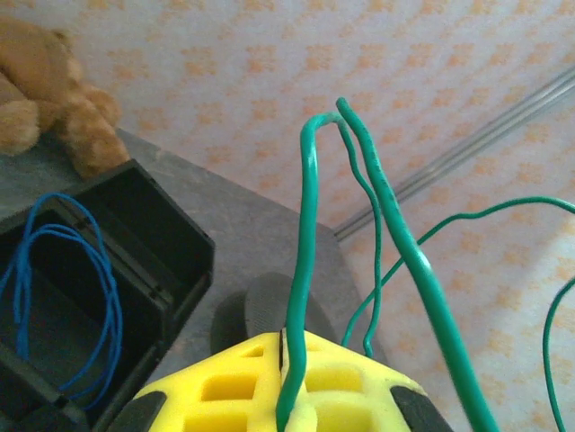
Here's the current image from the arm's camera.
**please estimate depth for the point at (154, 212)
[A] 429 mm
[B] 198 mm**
[A]

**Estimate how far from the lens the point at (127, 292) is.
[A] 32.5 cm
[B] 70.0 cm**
[A]

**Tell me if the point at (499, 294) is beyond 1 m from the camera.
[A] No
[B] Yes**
[A]

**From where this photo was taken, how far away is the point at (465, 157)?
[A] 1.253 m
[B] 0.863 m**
[B]

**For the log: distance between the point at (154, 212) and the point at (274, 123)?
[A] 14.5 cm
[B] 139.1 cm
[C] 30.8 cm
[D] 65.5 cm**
[C]

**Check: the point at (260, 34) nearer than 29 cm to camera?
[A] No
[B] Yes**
[A]

